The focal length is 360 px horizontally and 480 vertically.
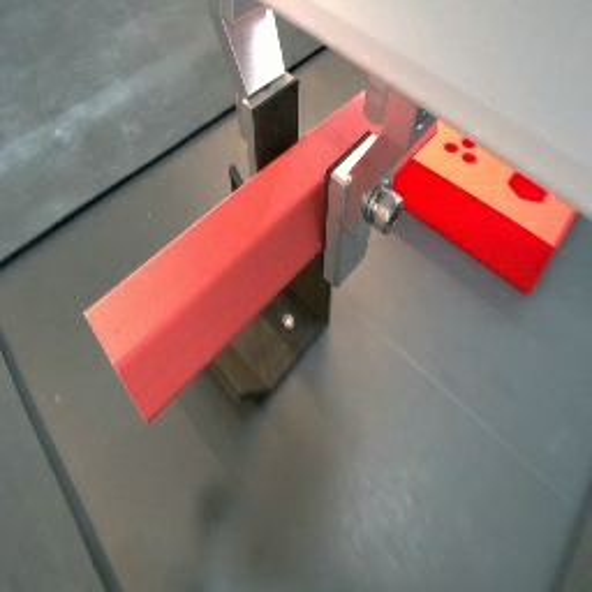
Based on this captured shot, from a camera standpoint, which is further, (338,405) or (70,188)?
(70,188)

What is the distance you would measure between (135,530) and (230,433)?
3.24 inches

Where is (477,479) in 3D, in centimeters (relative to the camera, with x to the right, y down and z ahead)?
(13.7, 10.1, 26.1)

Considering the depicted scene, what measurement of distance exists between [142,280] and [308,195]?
64 millimetres

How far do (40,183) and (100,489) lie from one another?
0.912ft

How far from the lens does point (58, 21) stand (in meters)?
0.419

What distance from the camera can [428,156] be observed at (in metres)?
0.367

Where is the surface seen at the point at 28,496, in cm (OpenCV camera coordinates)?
(-17.9, 10.3, 24.6)

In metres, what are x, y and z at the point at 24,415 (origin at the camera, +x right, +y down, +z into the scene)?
(-0.215, 0.073, 0.290)

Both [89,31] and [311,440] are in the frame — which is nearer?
[311,440]

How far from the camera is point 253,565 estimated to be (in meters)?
0.241

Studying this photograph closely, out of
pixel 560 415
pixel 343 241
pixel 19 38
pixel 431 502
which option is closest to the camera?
pixel 343 241

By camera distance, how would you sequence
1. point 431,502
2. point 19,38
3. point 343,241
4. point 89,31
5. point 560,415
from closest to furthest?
point 343,241, point 431,502, point 560,415, point 19,38, point 89,31

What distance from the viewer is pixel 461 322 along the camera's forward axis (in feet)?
1.075

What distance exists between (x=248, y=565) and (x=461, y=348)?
218mm

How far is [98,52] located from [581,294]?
0.564m

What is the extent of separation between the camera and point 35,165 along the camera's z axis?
1.310 feet

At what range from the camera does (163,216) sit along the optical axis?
41.5 cm

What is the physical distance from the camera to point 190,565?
0.242m

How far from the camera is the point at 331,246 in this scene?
0.142 m

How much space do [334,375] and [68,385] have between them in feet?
0.759

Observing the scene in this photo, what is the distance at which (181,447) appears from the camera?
0.925 feet

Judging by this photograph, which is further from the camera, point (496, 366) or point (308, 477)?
point (496, 366)
